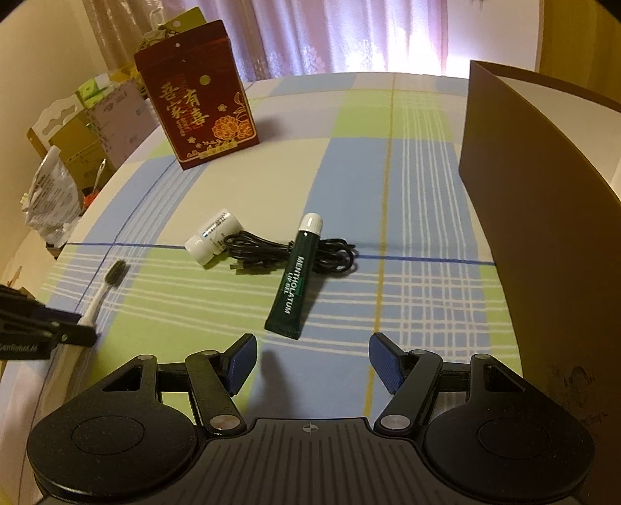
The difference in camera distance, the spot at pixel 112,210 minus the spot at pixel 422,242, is 0.11 m.
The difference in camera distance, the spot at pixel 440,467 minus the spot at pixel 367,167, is -0.24 m.
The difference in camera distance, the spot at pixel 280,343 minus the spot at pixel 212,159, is -0.16 m.
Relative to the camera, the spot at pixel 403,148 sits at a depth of 0.29 m.
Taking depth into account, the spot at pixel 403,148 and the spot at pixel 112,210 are 0.38 m apart.
